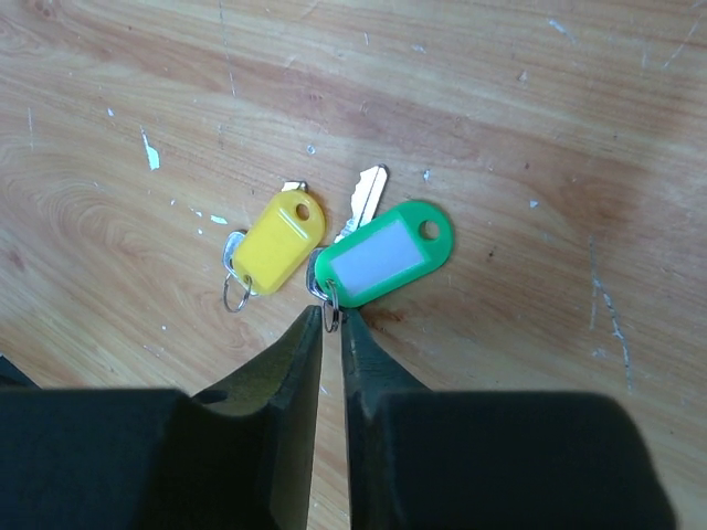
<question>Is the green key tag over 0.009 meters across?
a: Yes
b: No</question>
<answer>a</answer>
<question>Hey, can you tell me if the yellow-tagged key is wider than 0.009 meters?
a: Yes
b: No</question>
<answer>a</answer>
